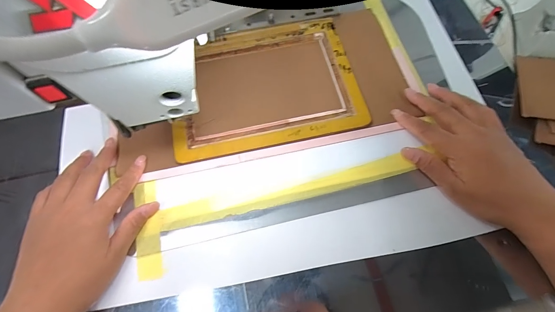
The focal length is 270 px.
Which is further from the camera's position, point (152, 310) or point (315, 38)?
point (315, 38)

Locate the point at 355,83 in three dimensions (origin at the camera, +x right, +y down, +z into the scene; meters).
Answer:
(0.097, -0.090, 0.341)

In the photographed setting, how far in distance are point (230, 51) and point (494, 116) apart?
1.047ft

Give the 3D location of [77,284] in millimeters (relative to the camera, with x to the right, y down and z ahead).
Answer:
(-166, 107, 228)

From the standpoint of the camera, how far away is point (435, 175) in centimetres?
28.4

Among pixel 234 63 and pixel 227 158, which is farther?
pixel 234 63

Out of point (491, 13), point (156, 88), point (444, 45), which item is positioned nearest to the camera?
point (156, 88)

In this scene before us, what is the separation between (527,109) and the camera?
32.1 centimetres

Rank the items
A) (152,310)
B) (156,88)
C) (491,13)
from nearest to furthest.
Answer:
1. (156,88)
2. (152,310)
3. (491,13)

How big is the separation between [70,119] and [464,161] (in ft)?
1.469

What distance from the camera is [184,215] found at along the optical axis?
0.290 m

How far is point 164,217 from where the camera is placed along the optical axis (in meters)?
0.287

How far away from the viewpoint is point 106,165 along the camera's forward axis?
0.291 meters

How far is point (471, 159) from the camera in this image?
265 mm

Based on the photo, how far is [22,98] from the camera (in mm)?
183

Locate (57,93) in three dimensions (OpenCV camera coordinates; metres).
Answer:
(-0.149, -0.042, 0.185)

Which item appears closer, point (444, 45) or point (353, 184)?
point (353, 184)

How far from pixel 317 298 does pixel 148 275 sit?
0.392 metres

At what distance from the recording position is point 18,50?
10.1cm

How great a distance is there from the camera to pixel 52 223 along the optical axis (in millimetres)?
238

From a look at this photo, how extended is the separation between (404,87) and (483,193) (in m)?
0.154

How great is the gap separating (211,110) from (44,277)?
0.732ft

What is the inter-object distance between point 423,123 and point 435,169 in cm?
5.4
